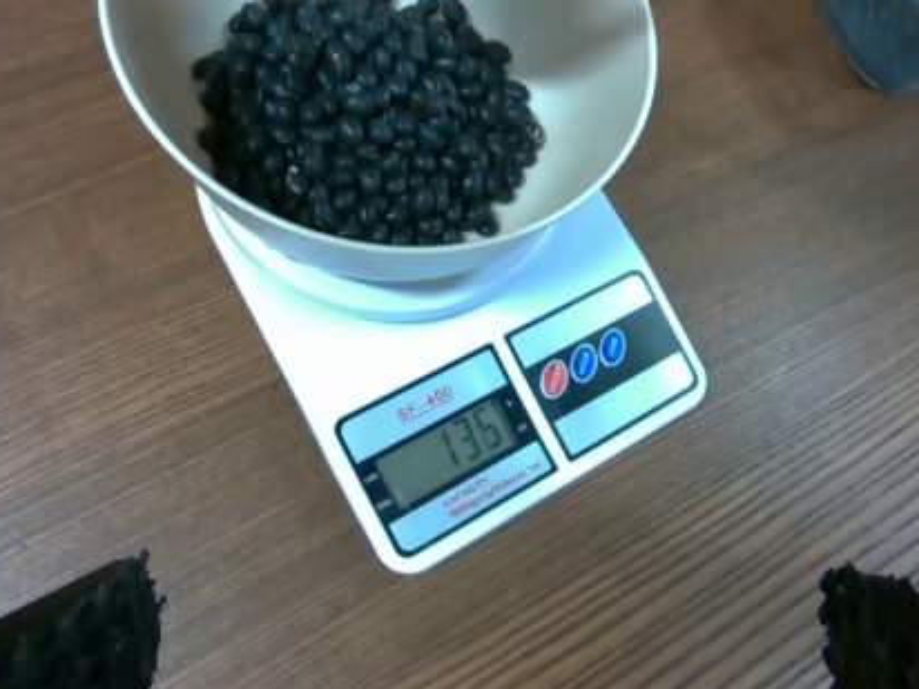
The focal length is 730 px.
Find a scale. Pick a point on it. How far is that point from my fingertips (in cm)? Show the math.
Where the fingertips would meet: pixel (506, 606), depth ≈ 9.5 cm
Scale: pixel (480, 380), depth ≈ 27.5 cm
Forward = object depth - fingertip depth = 27.5 - 9.5 = 18.0 cm
Right of the fingertips ≈ -1.1 cm
Down from the fingertips ≈ -2.2 cm
Total distance = sqrt(forward^2 + right^2 + down^2) = sqrt(18.0^2 + (-1.1)^2 + (-2.2)^2) = 18.2 cm
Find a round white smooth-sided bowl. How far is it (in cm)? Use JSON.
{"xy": [565, 10], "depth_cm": 27.5}
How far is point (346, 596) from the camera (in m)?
0.263
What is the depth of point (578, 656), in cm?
27.4
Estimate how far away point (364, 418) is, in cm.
26.0
